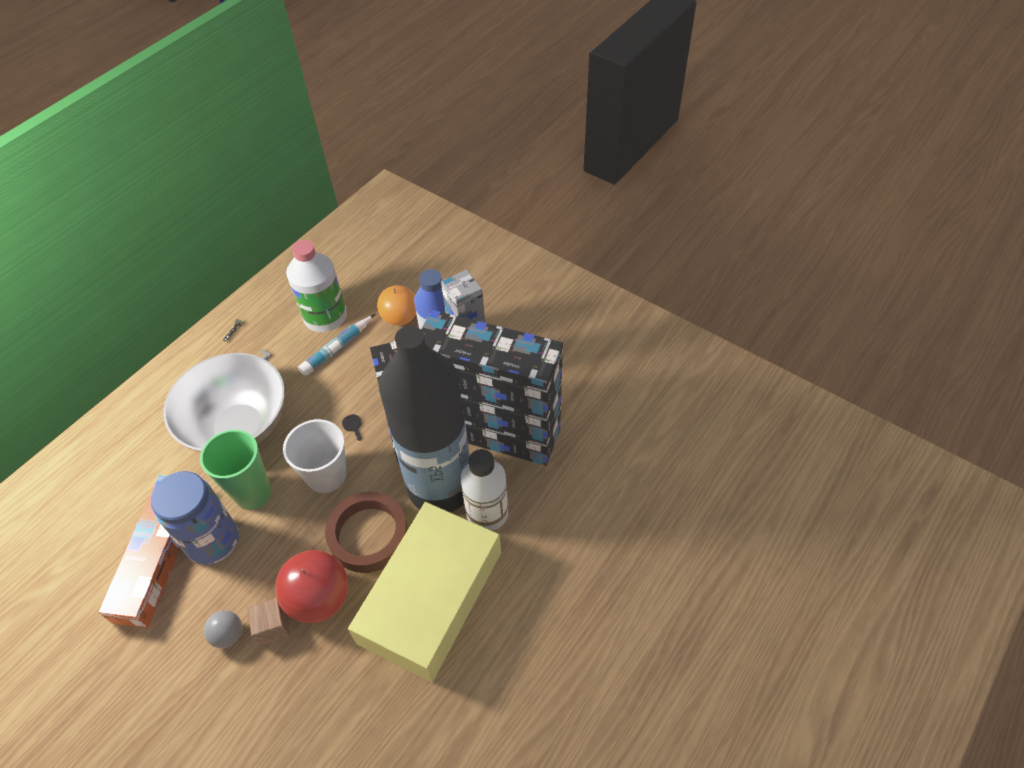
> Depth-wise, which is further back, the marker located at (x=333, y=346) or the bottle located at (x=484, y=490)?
marker
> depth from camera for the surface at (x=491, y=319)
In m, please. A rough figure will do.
1.26
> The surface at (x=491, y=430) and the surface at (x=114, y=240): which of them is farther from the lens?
surface at (x=114, y=240)
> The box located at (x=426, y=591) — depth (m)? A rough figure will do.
0.95
